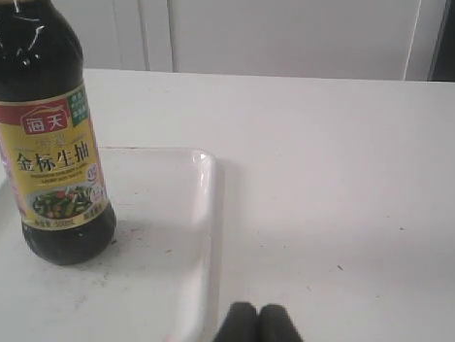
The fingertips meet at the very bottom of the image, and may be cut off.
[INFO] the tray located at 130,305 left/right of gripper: left
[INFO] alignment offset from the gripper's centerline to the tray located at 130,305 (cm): left 8.6, down 10.7
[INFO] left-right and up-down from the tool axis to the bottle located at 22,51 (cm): left 13.0, up 6.2
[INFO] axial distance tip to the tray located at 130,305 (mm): 192
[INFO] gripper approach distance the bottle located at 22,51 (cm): 18.8
